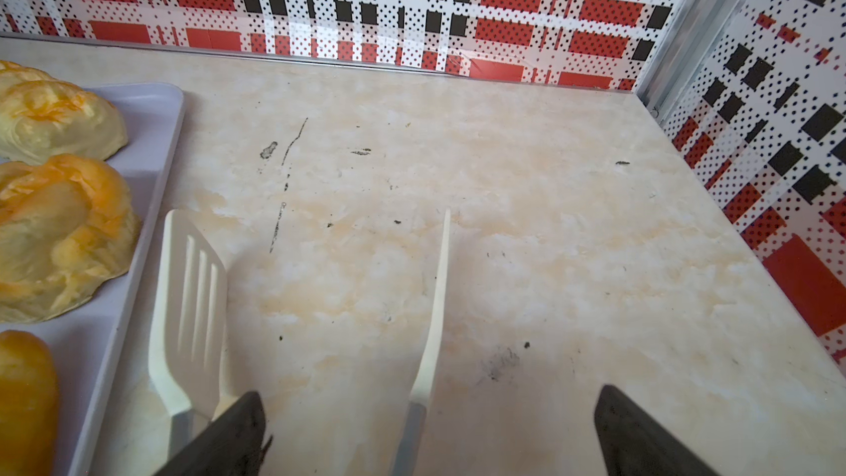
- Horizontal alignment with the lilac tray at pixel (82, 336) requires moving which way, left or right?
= left
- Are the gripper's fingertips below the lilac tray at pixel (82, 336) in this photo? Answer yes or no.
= Yes
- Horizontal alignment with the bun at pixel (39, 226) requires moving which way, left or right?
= left
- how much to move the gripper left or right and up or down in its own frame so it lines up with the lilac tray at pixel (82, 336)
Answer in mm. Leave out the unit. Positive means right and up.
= (-169, -36)
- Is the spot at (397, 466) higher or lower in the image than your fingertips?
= Lower
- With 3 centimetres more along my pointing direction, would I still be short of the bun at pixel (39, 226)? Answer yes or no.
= Yes
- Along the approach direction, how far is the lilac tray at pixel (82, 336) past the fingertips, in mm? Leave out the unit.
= 64
